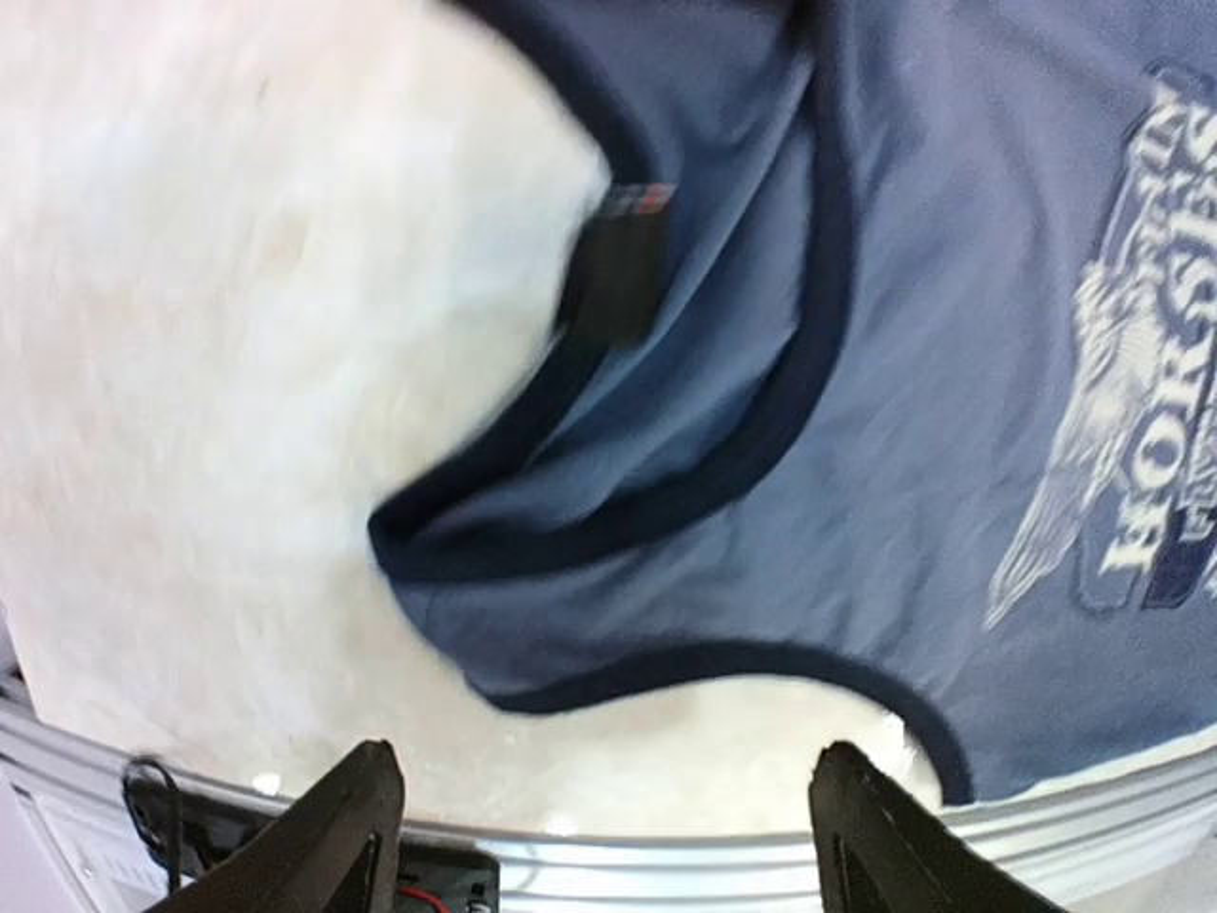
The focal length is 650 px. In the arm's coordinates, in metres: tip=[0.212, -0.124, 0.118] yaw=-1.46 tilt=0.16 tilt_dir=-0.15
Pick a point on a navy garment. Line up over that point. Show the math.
Navy garment: at (898, 461)
Going straight down, the gripper lands at: (590, 517)
Offset right in the picture ≈ 0.103 m
Offset up in the picture ≈ 0.017 m
Picture right, in the arm's axes = (cos(yaw), sin(yaw)) = (cos(-1.46), sin(-1.46)) = (0.111, -0.994)
Picture up, in the arm's axes = (-sin(yaw), cos(yaw)) = (0.994, 0.111)
Move = offset right * picture right + offset up * picture up = 0.103 * (0.111, -0.994) + 0.017 * (0.994, 0.111) = (0.028, -0.100) m
New position = tip + move = (0.212, -0.124) + (0.028, -0.100) = (0.240, -0.224) m
Distance to move = sqrt(0.028^2 + (-0.100)^2) = 0.104 m
Lined up to begin with (within 0.02 m)? 0.104 >= 0.02, so no
